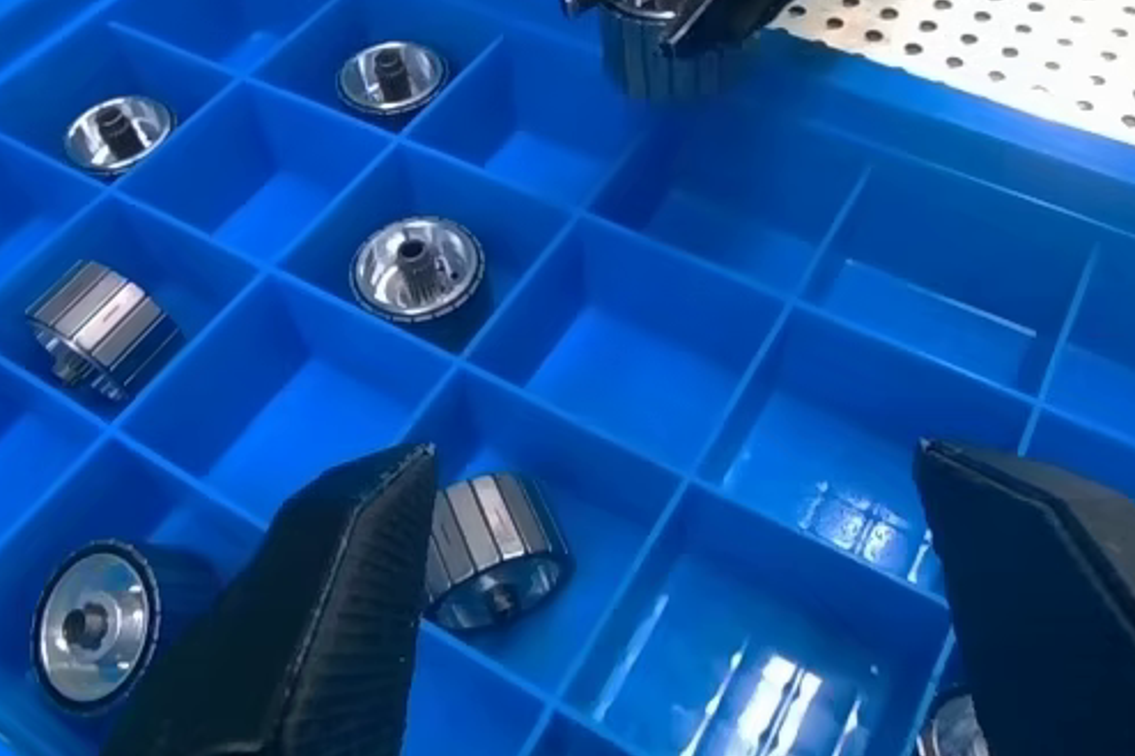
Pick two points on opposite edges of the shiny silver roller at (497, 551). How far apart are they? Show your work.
Real span ≈ 3.2 cm
Endpoints: (497, 474), (497, 623)
Apparent span = 623 - 474 = 149 px
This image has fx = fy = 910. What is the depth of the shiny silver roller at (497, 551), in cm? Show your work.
Distance from the camera = focal length · real span / apparent span = 910 · 3.2 / 149 = 19.5 cm
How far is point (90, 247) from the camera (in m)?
0.230
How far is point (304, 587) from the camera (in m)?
0.071
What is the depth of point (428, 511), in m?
0.102
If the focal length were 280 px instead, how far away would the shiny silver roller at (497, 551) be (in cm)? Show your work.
Distance from the camera = focal length · real span / apparent span = 280 · 3.2 / 149 = 6.0 cm
